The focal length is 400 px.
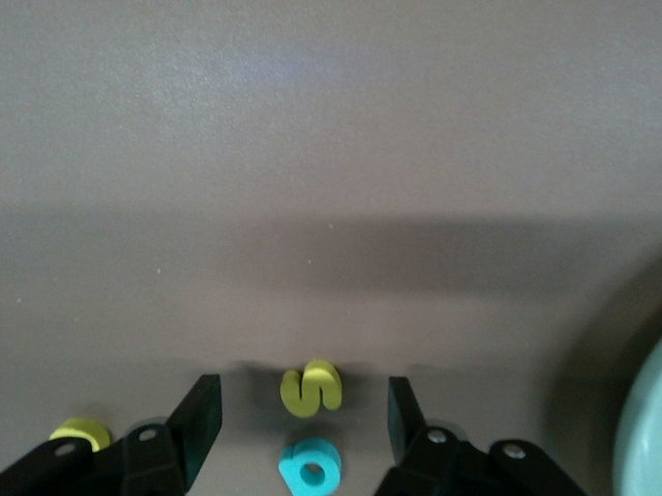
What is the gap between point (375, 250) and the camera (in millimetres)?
160

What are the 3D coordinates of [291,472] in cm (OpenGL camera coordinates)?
(-1.8, -9.6, -17.1)

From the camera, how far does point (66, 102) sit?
155mm

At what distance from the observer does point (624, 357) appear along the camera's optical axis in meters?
0.162

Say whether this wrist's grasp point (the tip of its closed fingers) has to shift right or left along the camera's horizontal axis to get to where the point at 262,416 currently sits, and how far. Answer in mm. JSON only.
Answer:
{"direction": "left", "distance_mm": 21}

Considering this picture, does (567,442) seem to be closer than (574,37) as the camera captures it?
No

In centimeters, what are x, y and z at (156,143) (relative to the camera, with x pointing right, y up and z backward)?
(-6.9, 4.2, -15.6)

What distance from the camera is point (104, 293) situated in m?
0.168

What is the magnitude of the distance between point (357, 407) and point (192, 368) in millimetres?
73

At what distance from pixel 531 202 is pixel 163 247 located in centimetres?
14.7

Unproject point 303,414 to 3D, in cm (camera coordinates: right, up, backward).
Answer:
(-1.2, -6.9, -16.5)

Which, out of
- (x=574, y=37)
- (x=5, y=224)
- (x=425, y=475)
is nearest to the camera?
(x=425, y=475)

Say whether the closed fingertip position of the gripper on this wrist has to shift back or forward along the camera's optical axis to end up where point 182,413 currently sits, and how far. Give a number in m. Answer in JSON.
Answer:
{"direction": "back", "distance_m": 0.041}

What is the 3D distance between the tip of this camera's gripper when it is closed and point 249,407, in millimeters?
30

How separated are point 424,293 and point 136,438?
0.364 ft

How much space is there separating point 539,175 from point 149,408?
19.1 cm

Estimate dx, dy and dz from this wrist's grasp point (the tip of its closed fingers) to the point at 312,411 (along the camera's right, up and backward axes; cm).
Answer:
(0.2, -0.7, -0.1)

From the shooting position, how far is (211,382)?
0.474ft

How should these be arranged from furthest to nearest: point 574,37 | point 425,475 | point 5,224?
1. point 5,224
2. point 574,37
3. point 425,475

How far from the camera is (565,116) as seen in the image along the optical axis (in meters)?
0.148

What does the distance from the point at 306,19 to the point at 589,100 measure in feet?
0.356

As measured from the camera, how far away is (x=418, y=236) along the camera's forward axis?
0.158 meters

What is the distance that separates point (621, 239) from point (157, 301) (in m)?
0.188

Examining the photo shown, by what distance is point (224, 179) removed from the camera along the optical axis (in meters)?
0.157

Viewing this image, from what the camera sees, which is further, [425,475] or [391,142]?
[391,142]

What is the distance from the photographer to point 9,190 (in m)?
0.162

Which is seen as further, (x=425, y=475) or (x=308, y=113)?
(x=308, y=113)
